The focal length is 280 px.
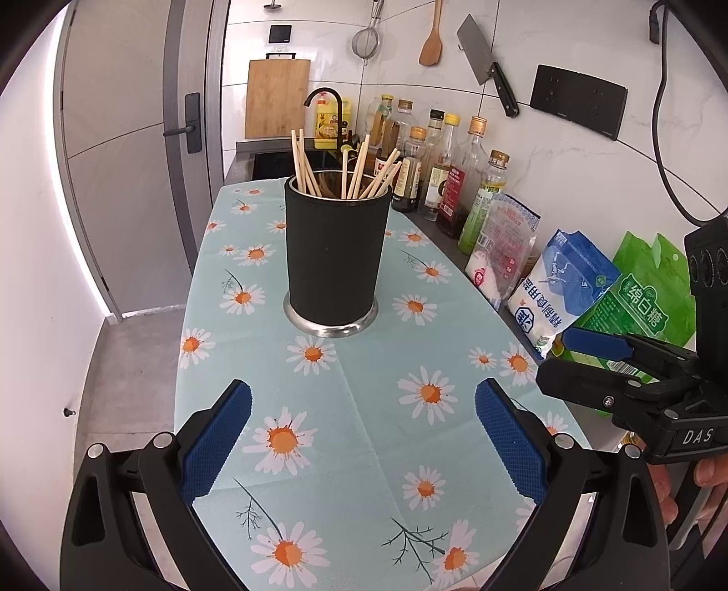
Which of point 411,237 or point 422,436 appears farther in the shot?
point 411,237

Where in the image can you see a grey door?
[136,137]

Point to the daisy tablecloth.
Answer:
(365, 410)

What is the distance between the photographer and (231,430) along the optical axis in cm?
8.7

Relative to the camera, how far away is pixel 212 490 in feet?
0.57

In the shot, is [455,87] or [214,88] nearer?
[455,87]

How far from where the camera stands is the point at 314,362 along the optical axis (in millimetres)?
295

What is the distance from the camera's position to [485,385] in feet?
0.34

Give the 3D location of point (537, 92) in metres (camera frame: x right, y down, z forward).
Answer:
(0.283, -0.351, 0.298)

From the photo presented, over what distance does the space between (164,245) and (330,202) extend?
4.606ft

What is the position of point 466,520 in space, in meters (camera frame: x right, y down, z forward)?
(0.087, 0.189, 0.180)

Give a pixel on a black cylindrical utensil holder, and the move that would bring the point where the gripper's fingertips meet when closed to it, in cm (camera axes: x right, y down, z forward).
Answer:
(336,254), offset (-2.7, -8.1, 12.9)

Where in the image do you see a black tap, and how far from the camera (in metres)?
(339, 121), 0.931 metres

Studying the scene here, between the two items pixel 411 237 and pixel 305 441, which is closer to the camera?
pixel 305 441

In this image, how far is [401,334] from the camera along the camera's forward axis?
1.114ft

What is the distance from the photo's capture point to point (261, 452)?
0.696 feet

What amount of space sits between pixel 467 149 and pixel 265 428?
543 millimetres

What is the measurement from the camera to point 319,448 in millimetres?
225

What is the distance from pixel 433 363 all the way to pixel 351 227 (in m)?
0.18

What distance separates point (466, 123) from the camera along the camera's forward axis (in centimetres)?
49.1

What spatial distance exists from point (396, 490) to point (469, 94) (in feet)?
2.26
